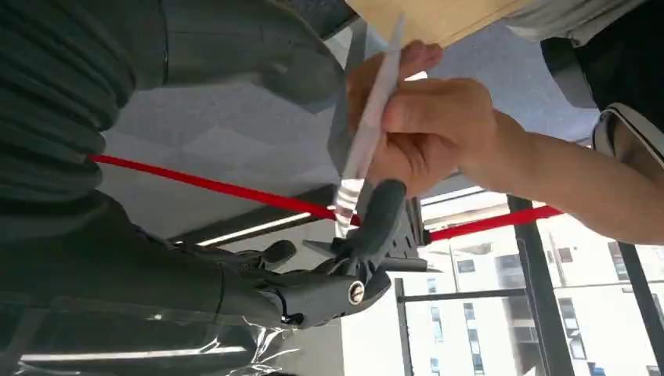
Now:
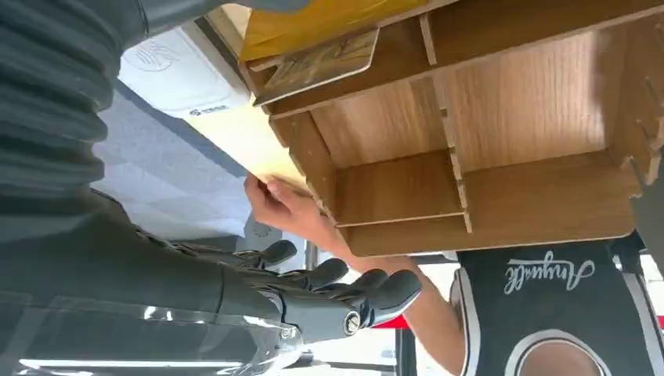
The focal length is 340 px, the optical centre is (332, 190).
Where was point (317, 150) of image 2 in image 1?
out of view
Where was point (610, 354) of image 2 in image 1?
out of view
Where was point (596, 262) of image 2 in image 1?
out of view
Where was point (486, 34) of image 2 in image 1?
out of view
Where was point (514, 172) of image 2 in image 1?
out of view
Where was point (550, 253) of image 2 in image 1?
out of view
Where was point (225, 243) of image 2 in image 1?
[323, 193]
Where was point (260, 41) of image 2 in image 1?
out of view
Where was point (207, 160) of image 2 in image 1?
[281, 102]
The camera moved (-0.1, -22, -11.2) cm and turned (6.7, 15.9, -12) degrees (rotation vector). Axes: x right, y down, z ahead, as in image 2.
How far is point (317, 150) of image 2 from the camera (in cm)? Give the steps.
In image 1: out of view, so can't triangulate
Estimated depth ≈ 25.8 cm
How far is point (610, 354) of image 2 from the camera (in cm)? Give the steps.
In image 1: out of view, so can't triangulate
Estimated depth ≈ 59.5 cm
